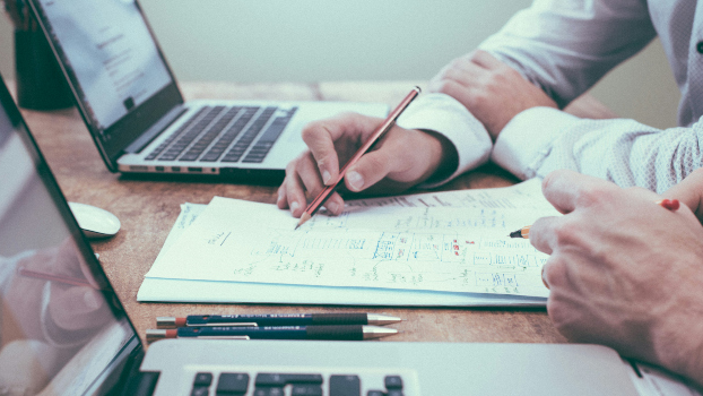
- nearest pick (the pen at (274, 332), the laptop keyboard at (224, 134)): The pen.
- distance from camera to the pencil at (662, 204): 0.310 meters.
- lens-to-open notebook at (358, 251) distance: 0.384 meters.
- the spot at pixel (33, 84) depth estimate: 0.722 meters.
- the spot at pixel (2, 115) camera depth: 0.253 meters.
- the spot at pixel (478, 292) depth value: 0.343 meters.
